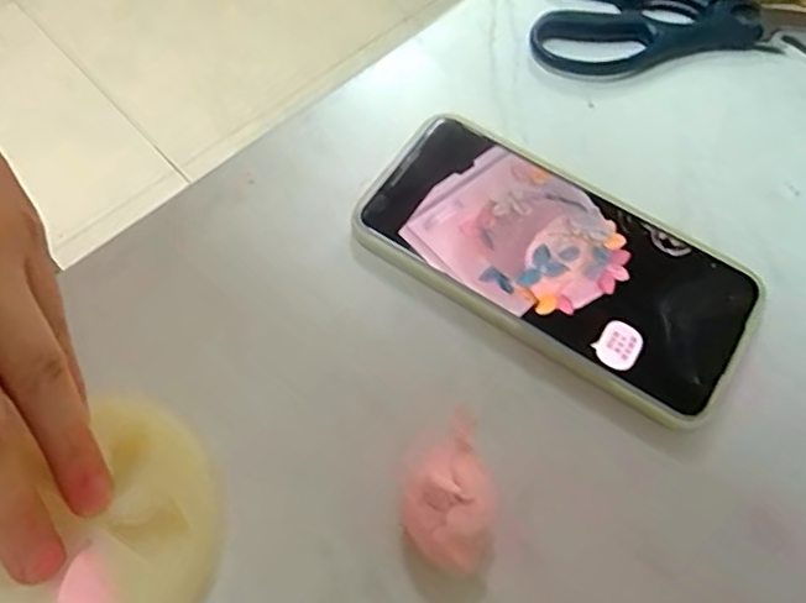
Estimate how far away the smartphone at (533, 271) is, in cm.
29.3
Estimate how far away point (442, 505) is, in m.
0.232
